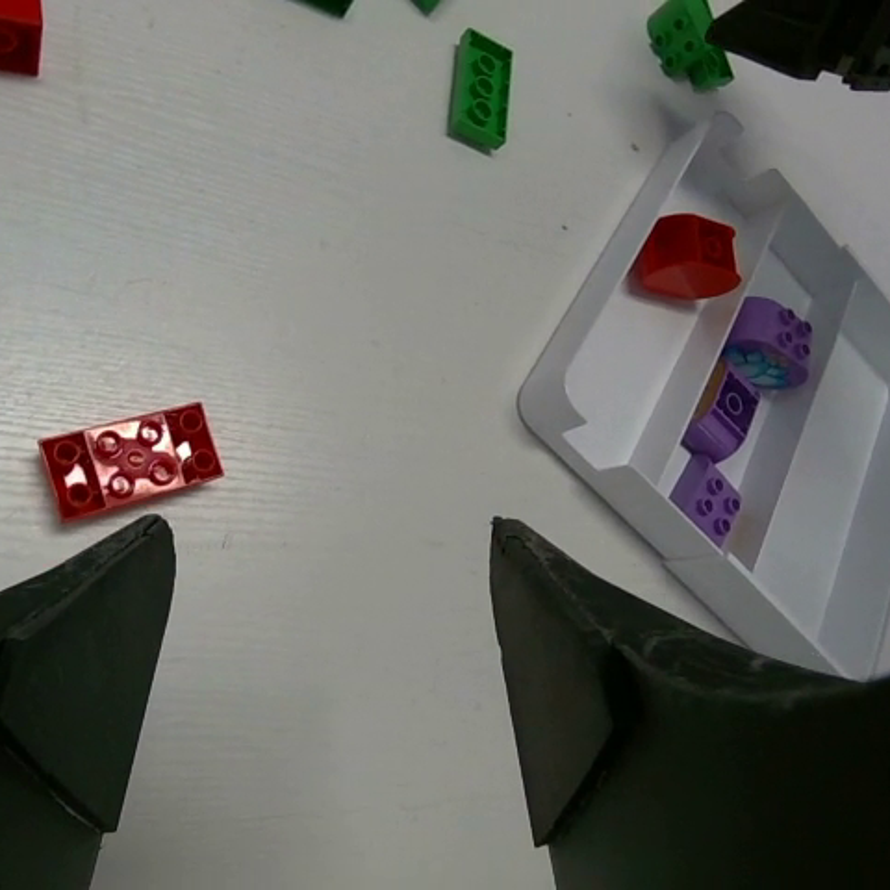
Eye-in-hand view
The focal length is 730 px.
Operator: If a left-to-right scan line sweeps across the photo, does it pass the gripper before or after the purple brick at (705,495)?
Options: before | after
Robot: before
Operator: If the photo were read like a map with north at the top, which of the purple brick at (705,495) or the green lego at (483,60) would be further south?
Options: the green lego | the purple brick
Robot: the purple brick
Operator: Which half of the picture would contain the purple brick at (705,495), right or left, after a flip that keeps the top and bottom edges where they are?
Options: left | right
Robot: left
